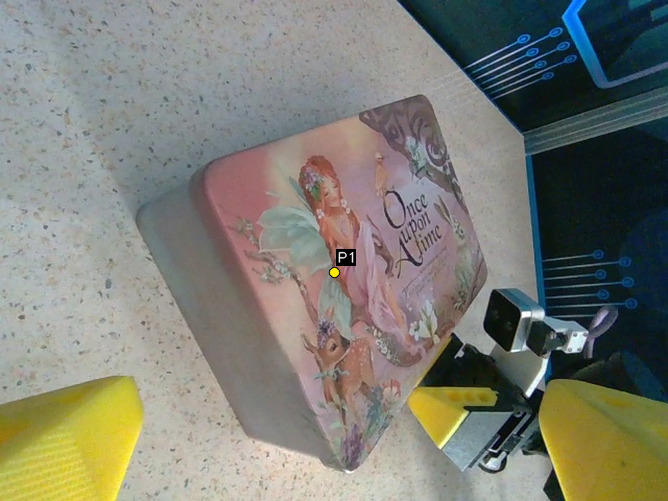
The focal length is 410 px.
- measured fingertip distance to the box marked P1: 0.139 m
